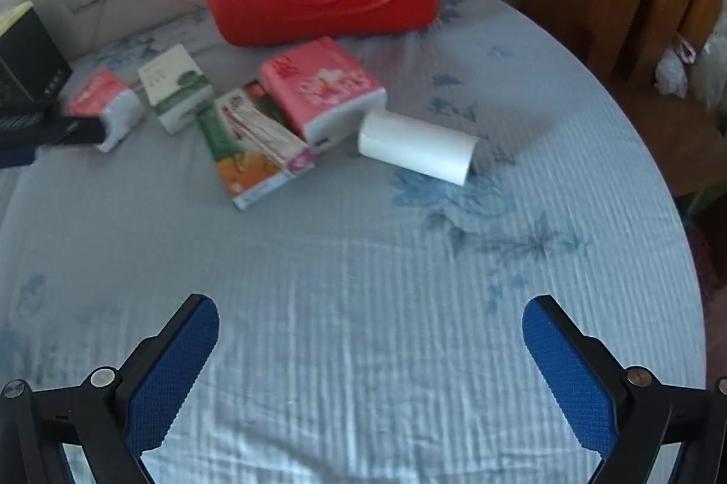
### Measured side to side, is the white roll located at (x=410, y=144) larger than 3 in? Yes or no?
No.

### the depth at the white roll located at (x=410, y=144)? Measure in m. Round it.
0.31 m.

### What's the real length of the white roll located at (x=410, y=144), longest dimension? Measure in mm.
99 mm.

